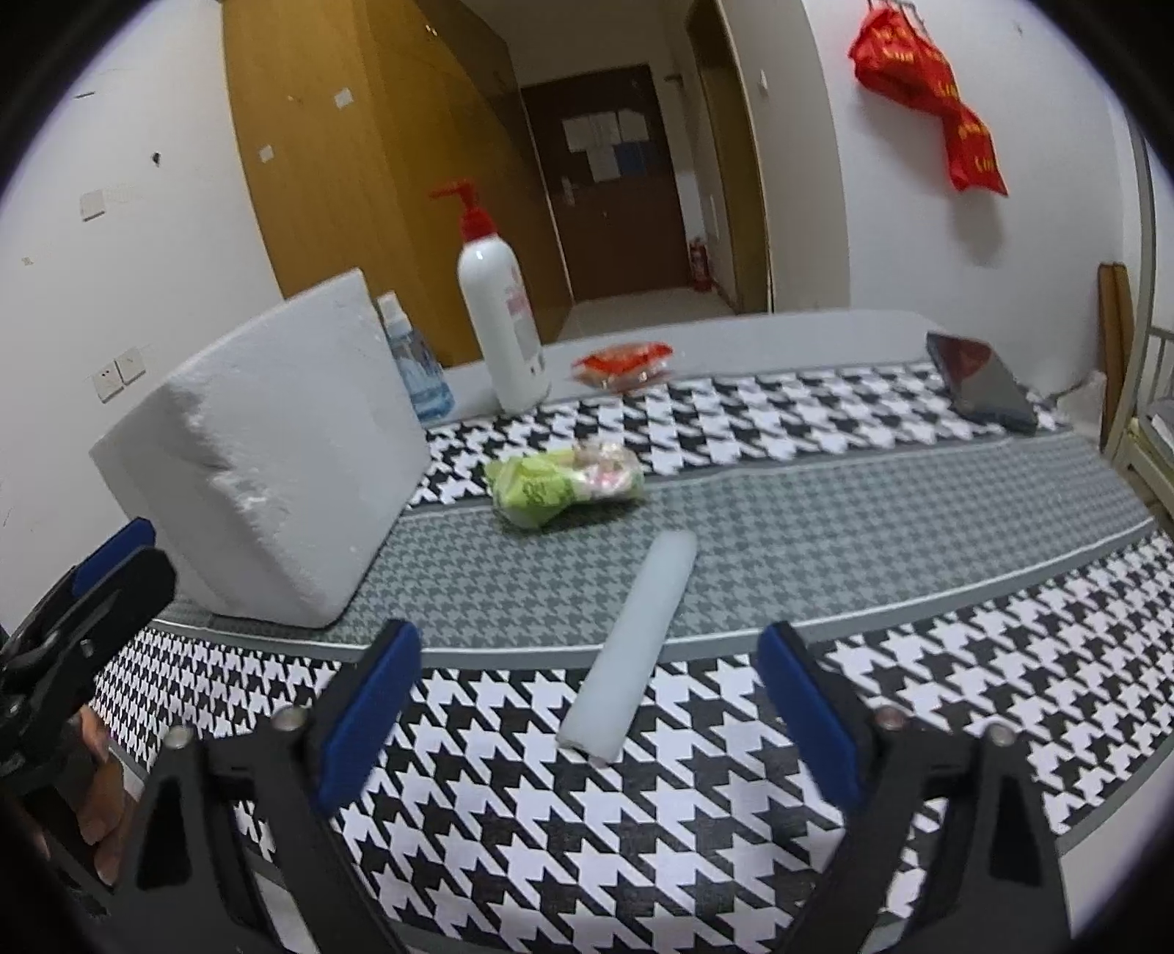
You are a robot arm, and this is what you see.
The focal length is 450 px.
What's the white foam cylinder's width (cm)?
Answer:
roughly 2.2 centimeters
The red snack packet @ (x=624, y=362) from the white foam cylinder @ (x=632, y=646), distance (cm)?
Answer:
roughly 25.2 centimeters
